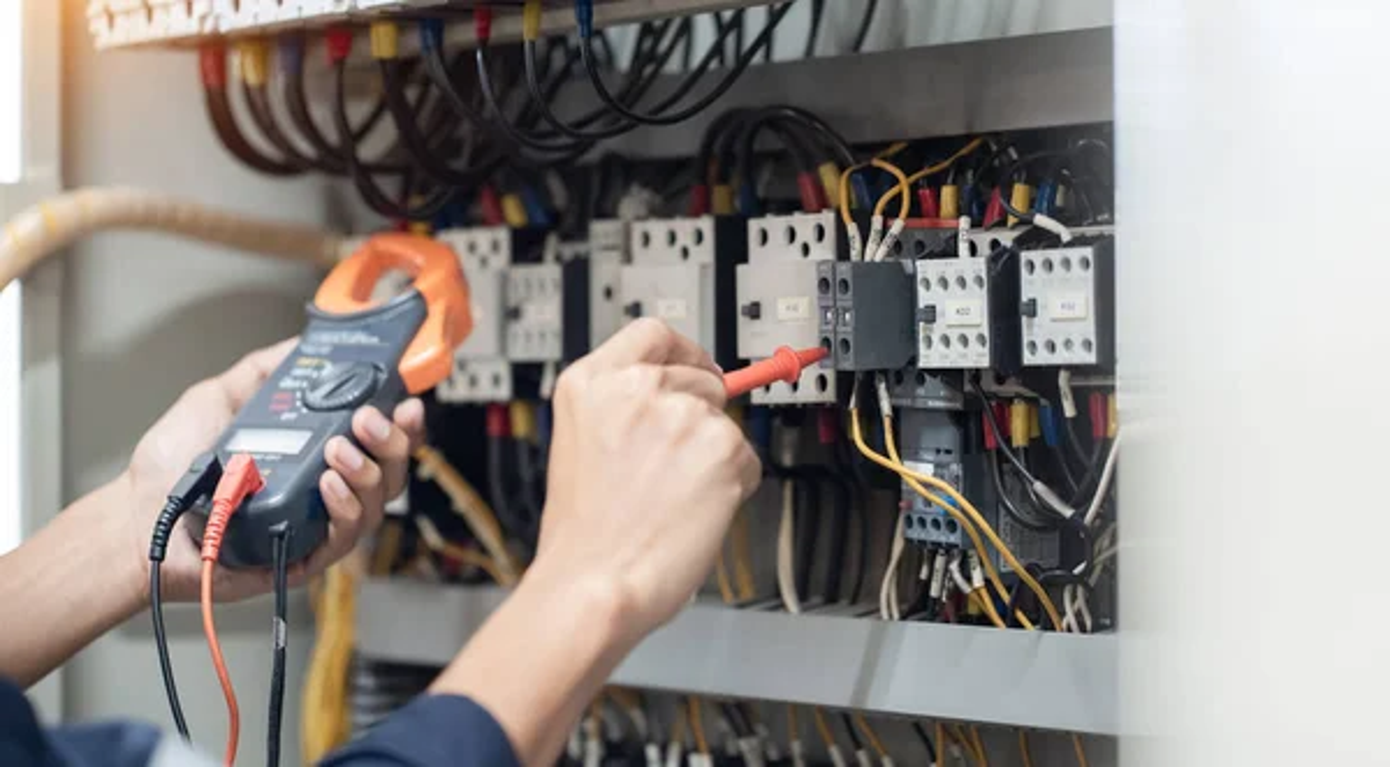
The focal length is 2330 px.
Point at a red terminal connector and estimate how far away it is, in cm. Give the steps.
Position in the image: (230, 501)
Endpoints: (202, 559), (249, 457)
Size in pixels = sqrt((249 - 202)^2 + (559 - 457)^2) = 112 px
Physical size: about 5.6 cm
Distance from the camera = focal length * physical size / size in pixels = 2330 * 5.6 / 112 = 116.5 cm
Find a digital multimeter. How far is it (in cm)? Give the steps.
Position in the image: (339, 385)
Endpoints: (221, 559), (439, 244)
Size in pixels = sqrt((439 - 221)^2 + (559 - 244)^2) = 383 px
Physical size: about 20.9 cm
Distance from the camera = focal length * physical size / size in pixels = 2330 * 20.9 / 383 = 127.1 cm
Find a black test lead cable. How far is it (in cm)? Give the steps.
Position in the image: (161, 548)
Endpoints: (179, 735), (200, 457)
Size in pixels = sqrt((200 - 179)^2 + (735 - 457)^2) = 279 px
Physical size: about 14.1 cm
Distance from the camera = focal length * physical size / size in pixels = 2330 * 14.1 / 279 = 117.8 cm
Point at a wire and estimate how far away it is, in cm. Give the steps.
Position in the image: (953, 510)
Endpoints: (851, 415), (1059, 617)
Size in pixels = sqrt((1059 - 851)^2 + (617 - 415)^2) = 290 px
Physical size: about 15.1 cm
Distance from the camera = focal length * physical size / size in pixels = 2330 * 15.1 / 290 = 121.3 cm
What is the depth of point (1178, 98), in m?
1.06
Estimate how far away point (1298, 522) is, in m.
1.03
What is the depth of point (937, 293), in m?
1.22
